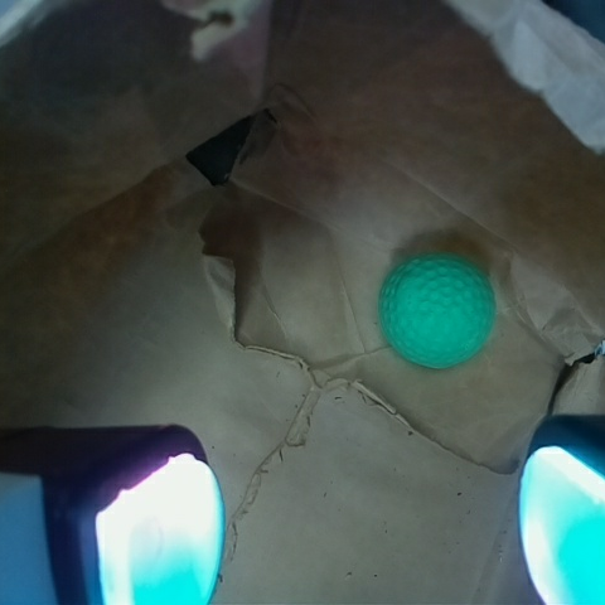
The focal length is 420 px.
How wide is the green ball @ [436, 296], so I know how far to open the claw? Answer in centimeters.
about 3.8 centimeters
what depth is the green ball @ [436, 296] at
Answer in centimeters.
about 13.0 centimeters
